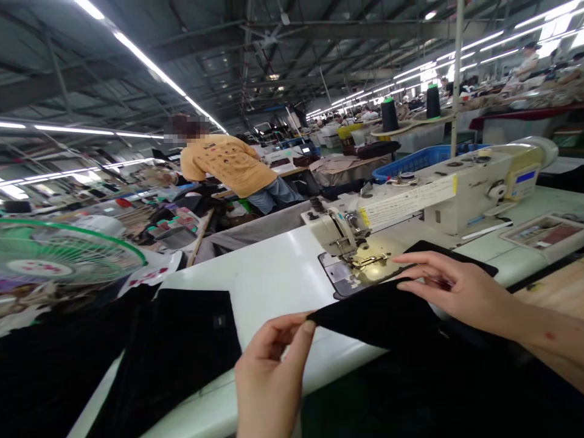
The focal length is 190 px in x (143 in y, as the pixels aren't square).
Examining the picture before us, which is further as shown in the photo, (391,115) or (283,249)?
(283,249)

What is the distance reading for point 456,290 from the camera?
15.7 cm

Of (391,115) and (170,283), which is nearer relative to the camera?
(391,115)

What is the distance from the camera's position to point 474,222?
1.214 feet

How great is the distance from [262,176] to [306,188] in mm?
828

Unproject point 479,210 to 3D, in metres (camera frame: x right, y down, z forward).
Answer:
(0.438, -0.027, 0.350)

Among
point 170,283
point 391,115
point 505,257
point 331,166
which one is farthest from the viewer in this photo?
point 331,166

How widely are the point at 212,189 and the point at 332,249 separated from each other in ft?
6.04

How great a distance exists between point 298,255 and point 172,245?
2.585ft

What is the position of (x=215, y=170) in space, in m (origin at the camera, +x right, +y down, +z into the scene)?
(-0.530, -0.470, 1.577)

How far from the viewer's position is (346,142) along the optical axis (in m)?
5.40

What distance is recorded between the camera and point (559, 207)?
323mm

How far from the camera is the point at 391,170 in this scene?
3.738 ft

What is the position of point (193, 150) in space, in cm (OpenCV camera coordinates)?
(-63.7, -62.0, 150.8)

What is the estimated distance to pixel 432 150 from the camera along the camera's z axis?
3.962 ft

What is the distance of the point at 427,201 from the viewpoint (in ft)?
1.04

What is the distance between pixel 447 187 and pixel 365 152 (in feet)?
4.68

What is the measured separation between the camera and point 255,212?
210.2 cm

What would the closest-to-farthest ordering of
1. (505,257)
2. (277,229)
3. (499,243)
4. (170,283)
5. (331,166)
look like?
1. (505,257)
2. (499,243)
3. (170,283)
4. (277,229)
5. (331,166)

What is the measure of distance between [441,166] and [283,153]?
1.83 meters

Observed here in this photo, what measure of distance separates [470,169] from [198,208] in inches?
65.27

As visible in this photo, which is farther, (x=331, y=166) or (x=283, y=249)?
(x=331, y=166)

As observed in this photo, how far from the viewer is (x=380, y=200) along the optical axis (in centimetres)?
30.6
